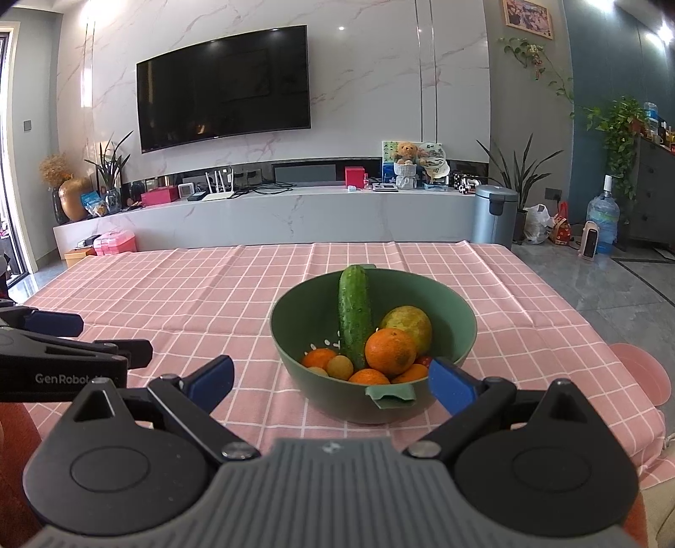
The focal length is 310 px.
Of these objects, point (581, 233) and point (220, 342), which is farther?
point (581, 233)

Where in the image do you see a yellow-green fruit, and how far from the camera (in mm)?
[409,323], 305 mm

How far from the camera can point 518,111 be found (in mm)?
1637

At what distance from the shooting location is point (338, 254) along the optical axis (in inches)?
24.93

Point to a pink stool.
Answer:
(641, 373)

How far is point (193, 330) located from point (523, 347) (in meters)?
0.438

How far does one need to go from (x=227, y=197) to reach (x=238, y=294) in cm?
150.1

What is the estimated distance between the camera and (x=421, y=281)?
0.348 m

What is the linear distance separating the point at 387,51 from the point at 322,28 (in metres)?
0.429

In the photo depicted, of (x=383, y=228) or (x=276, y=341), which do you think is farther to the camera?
(x=383, y=228)

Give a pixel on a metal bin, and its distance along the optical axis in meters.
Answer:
(493, 213), 1.406 meters

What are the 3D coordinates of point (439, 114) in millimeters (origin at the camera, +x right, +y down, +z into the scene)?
(661, -1074, 1700)

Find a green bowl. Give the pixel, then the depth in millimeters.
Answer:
[457,312], 304 millimeters

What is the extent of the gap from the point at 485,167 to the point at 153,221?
7.366ft

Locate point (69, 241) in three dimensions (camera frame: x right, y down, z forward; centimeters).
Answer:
(-219.6, -36.5, 190.9)

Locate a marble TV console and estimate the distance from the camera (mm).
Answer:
(274,215), 1802 mm

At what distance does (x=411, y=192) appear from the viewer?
5.743 ft

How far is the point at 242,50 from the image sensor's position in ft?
4.777

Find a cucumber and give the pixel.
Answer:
(354,316)

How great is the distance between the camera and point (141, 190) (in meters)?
1.980

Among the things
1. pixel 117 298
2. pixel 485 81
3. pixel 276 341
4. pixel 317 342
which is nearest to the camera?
pixel 276 341

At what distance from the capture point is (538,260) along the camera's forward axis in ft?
5.108

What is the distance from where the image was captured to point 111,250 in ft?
5.630
